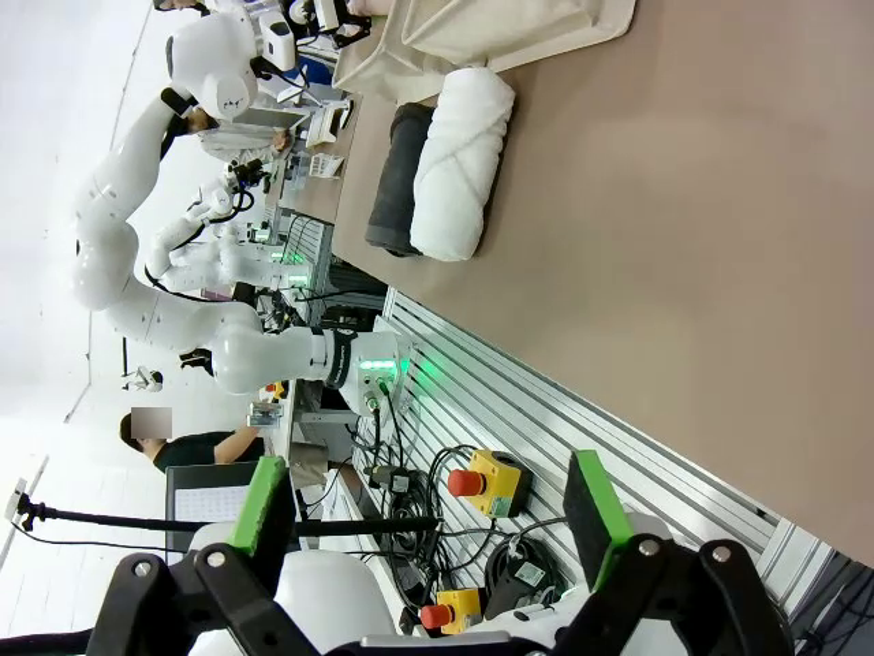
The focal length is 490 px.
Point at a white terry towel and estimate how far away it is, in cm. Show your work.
Position in the image: (462, 149)
Edge pixels: (421, 153), (495, 172)
Size in pixels = sqrt((495 - 421)**2 + (172 - 153)**2) = 76 px
True size ~ 8.5 cm
Distance from the camera = focal length * true size / size in pixels = 490 * 8.5 / 76 = 54.8 cm
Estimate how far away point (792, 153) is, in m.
0.237
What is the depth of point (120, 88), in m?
4.472
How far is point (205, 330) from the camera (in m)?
0.925
